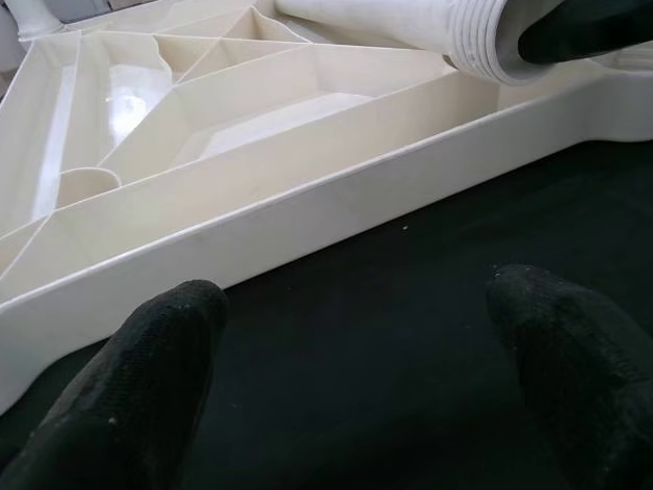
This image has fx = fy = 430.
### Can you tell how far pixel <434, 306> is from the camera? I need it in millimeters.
About 156 mm.

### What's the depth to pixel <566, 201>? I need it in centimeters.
Looks like 18.5 cm.

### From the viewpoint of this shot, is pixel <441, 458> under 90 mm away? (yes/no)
No

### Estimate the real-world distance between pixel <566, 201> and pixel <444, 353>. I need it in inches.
~3.8 in

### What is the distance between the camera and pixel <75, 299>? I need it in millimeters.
Pixel <75, 299> sits about 148 mm away.

